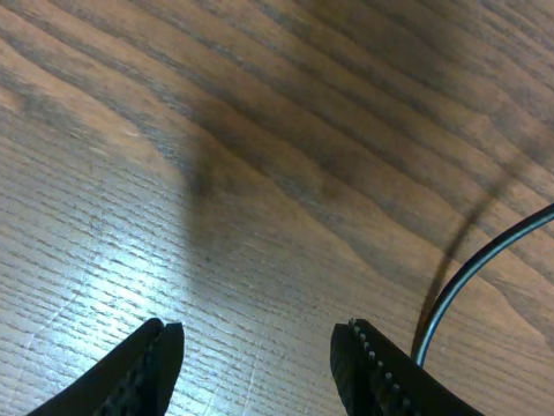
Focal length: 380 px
- Give me the range from the camera to the spot at (480, 302). (Unit: cm) Reply in plain English.
- Looks like 15.3 cm.
- The spot at (19, 294) closer than 5 cm to the lens?
- No.
- What distance separates the spot at (264, 208) from the camera, in cm? Reply in plain English.
- It's 13.6 cm away.
- Please tell me the depth of the spot at (297, 117) as seen from the camera. (Unit: cm) Reply in plain English.
- 13.2 cm, roughly.
- The spot at (342, 65) — depth, in cm? Reply in plain English.
- I'd say 13.2 cm.
